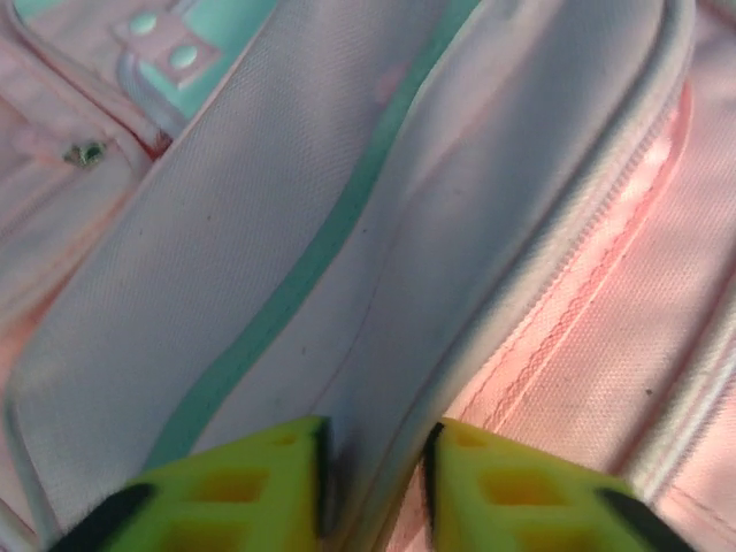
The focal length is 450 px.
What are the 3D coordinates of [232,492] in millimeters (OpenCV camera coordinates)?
(-20, 33, 67)

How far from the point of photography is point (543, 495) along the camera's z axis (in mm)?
66

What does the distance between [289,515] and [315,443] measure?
0.064 feet

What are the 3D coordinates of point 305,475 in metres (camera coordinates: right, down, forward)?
(-0.010, 0.032, 0.072)

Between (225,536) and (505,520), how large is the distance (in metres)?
0.04

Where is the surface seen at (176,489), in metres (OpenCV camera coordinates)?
(-0.027, 0.030, 0.063)

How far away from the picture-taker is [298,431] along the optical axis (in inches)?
3.18

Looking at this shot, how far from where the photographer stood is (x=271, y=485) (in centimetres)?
6.4

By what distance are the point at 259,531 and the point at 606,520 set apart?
1.69 inches

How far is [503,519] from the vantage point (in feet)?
0.18

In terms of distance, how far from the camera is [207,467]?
0.07 m

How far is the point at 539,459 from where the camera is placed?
70 millimetres

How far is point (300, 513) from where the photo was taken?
65 mm

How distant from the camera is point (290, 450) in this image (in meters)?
0.07

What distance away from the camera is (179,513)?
0.189 ft
